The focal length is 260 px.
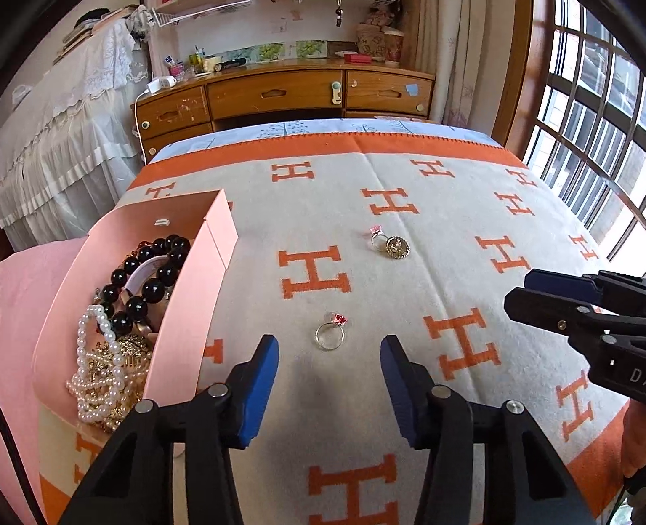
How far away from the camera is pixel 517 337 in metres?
0.141

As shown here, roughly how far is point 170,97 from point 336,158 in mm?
860

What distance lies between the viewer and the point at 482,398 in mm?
117

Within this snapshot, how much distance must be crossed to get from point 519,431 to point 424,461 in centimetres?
7.5

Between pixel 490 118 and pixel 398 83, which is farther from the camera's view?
pixel 398 83

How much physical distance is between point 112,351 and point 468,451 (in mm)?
172

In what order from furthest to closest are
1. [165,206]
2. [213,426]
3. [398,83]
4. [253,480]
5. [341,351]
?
[398,83], [165,206], [341,351], [253,480], [213,426]

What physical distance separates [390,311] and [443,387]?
8.8 centimetres

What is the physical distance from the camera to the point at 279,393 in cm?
12.7

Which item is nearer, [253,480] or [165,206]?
[253,480]

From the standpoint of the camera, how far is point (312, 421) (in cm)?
11.7

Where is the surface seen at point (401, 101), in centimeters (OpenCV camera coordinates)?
(28.9, -60.4, 80.2)

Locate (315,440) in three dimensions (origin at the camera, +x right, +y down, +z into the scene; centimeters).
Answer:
(-0.4, 9.0, 11.0)

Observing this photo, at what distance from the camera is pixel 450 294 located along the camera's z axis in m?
0.168

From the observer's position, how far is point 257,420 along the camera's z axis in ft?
0.243

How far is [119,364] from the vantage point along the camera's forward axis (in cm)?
10.8

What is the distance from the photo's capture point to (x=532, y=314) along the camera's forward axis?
101mm

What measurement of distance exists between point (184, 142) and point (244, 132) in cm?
11.9

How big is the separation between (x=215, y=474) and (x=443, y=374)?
5.19 inches

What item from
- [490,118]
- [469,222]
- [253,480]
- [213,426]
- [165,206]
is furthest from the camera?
[490,118]

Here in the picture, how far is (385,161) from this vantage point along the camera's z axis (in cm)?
29.7

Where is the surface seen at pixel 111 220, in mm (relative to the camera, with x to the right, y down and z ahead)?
(-189, -41, 173)

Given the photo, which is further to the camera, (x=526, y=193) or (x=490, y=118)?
(x=490, y=118)
